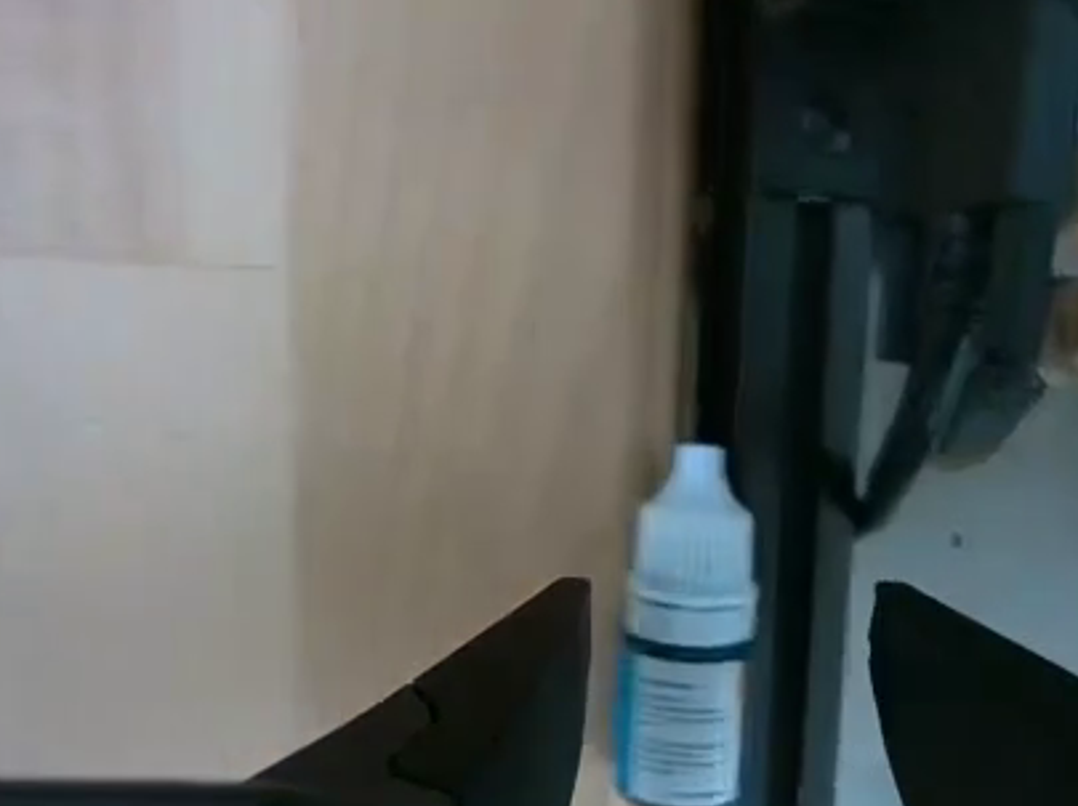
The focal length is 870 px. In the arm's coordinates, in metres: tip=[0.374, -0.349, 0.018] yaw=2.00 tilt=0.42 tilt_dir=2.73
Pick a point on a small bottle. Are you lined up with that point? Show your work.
Small bottle: pixel (688, 621)
Going straight down, the gripper lands at: (717, 612)
Error right in the image ≈ -0.004 m
Error up in the image ≈ -0.001 m
Image right, in the arm's axes = (cos(yaw), sin(yaw)) = (cos(2.00), sin(2.00)) = (-0.416, 0.909)
Image up, in the arm's axes = (-sin(yaw), cos(yaw)) = (-0.909, -0.416)
Move = error right * image right + error up * image up = -0.004 * (-0.416, 0.909) + (-0.001) * (-0.909, -0.416) = (0.003, -0.003) m
Goal = tip + move = (0.374, -0.349) + (0.003, -0.003) = (0.377, -0.352) m
Length of the move = sqrt(0.003^2 + (-0.003)^2) = 0.004 m
Lined up (within 0.02 m)? 0.004 < 0.02, so yes
